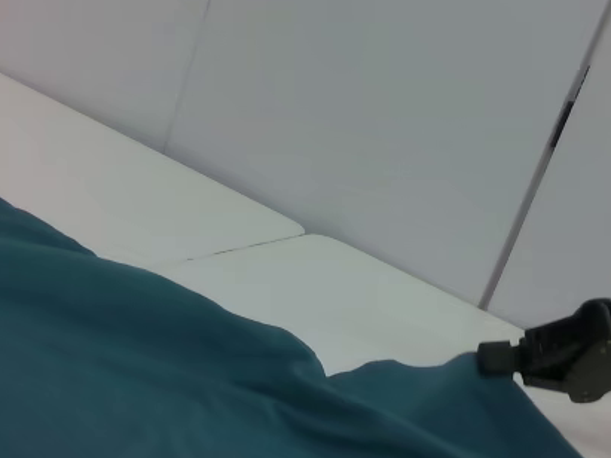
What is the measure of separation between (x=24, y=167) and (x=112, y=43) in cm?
26.6

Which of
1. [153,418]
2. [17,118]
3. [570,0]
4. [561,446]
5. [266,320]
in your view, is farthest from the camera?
[17,118]

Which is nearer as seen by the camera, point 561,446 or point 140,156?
point 561,446

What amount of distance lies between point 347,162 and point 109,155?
9.21 inches

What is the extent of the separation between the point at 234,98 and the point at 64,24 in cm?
23.3

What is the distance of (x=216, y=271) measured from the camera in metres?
0.69

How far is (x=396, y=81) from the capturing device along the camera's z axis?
84.0 centimetres

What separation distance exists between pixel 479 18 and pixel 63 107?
1.538 ft

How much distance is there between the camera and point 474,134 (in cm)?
81.4

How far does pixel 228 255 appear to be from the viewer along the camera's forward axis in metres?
0.73

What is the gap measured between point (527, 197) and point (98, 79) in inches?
19.04

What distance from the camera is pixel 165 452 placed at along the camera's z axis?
1.404 ft

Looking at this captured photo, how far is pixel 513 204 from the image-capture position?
2.651 feet

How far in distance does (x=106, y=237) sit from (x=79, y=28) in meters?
0.41

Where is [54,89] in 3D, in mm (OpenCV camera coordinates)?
(-285, -158, 1019)

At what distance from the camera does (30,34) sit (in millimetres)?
1024

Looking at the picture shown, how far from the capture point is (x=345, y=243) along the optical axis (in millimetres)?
881

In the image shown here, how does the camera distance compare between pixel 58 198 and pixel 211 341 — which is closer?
pixel 211 341

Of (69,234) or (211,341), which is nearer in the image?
(211,341)

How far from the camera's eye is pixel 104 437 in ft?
1.39

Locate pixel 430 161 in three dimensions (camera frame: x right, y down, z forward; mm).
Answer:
(115, -63, 835)

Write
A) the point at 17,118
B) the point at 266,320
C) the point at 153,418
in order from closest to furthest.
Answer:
1. the point at 153,418
2. the point at 266,320
3. the point at 17,118

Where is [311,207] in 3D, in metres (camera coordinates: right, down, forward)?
(0.006, -0.021, 0.896)
